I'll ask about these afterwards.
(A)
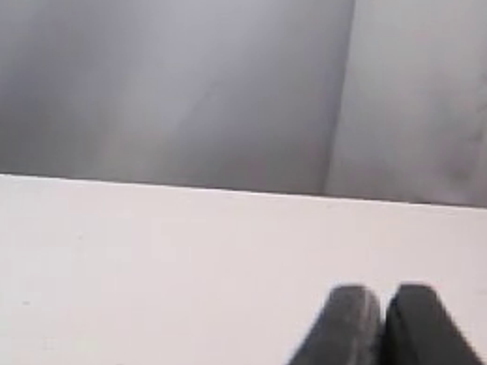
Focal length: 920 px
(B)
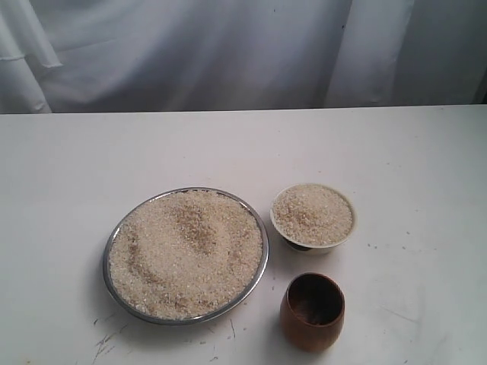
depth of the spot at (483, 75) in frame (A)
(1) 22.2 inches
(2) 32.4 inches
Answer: 2
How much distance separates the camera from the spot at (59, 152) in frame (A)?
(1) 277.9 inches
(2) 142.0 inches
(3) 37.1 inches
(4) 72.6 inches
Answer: 3
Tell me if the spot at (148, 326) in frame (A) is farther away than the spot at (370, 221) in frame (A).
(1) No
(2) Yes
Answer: 1
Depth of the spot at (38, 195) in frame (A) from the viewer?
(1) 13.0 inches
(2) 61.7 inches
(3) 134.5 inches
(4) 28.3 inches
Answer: 4
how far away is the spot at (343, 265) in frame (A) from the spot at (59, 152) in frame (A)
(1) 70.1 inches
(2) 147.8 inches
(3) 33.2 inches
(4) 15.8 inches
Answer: 4
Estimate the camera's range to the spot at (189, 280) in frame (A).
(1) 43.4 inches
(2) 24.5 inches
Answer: 2
